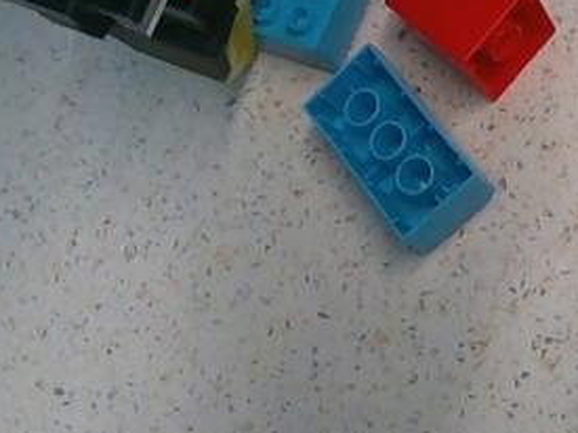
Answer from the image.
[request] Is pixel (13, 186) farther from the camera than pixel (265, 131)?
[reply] Yes.
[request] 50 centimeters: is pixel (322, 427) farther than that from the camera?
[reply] No.
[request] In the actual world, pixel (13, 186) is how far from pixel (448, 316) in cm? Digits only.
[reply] 21.9
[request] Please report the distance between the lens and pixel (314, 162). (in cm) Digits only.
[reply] 30.4
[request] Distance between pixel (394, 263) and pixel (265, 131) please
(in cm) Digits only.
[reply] 7.8
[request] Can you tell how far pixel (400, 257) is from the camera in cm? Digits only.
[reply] 27.6
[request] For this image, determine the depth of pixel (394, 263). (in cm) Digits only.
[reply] 27.7
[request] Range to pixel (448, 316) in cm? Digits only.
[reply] 26.1
